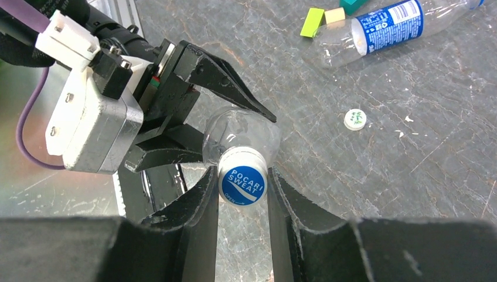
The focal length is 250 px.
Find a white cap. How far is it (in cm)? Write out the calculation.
Pixel: (242, 182)
Opposite edges: (242, 147), (242, 205)
Span in pixels = 205 - 147 = 58 px
Physical span ≈ 3.4 cm
Distance from the camera = focal length · physical span / span in pixels = 250 · 3.4 / 58 = 14.7 cm
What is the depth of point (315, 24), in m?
0.418
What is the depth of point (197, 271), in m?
0.068
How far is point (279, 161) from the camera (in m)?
0.390
